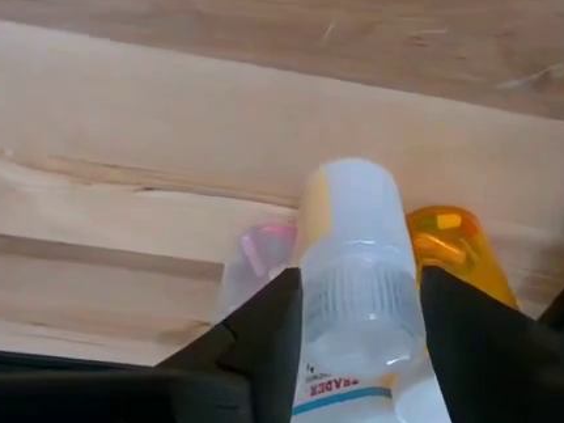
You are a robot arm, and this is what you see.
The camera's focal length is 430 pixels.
Question: Can you estimate how far the point at 462,287 is from the orange bottle at 457,242? Roughly is fine. Use a full sentence.
Answer: Going straight from the orange bottle at 457,242 to the point at 462,287 covers 0.06 m.

Question: Please determine how far apart the white bottle at 351,283 and the point at 442,38 are. Roughly is fine. Use a full sentence.
Answer: The real-world distance between the white bottle at 351,283 and the point at 442,38 is approximately 0.07 m.

Question: Tell me: the white bottle at 351,283 or the point at 134,220, which is nearer the camera? Use a full sentence.
Answer: Between the point at 134,220 and the white bottle at 351,283, the nearer to the camera turns out to be the white bottle at 351,283.

Question: Camera distance of the point at 518,380? Roughly is fine. Use a full sentence.
Answer: The point at 518,380 lies at roughly 0.06 m from the camera.

Question: what depth is the orange bottle at 457,242 at
Roughly is fine. Use a full sentence.
Answer: The distance from the camera to the orange bottle at 457,242 comes out to 0.14 m.

Question: From the camera, how far is the point at 462,287? Roughly is fine. Use a full sentence.
Answer: The z-distance from the camera to the point at 462,287 is 0.09 m.

